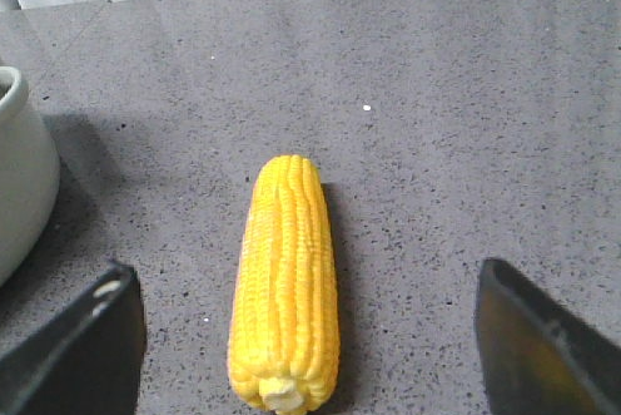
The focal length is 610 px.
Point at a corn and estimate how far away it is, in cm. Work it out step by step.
Location: (284, 329)
Opposite edges: (237, 286), (336, 286)
Apparent size = 336 - 237 = 99 px
Actual size ≈ 4.8 cm
Distance = focal length * actual size / apparent size = 610 * 4.8 / 99 = 29.6 cm
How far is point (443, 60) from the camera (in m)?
0.50
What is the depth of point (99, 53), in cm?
63.9
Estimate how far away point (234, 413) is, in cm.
29.4
